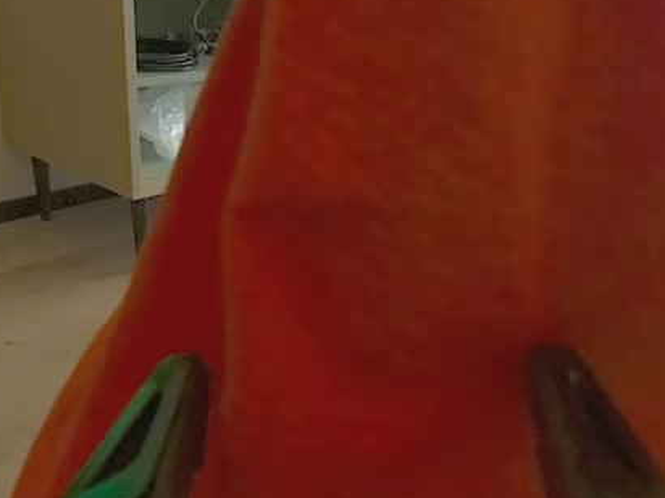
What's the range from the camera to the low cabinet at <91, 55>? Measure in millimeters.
1290
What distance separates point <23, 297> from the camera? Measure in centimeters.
128.4
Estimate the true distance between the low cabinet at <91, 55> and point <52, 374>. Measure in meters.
0.519
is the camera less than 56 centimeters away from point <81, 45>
no
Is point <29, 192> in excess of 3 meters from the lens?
no
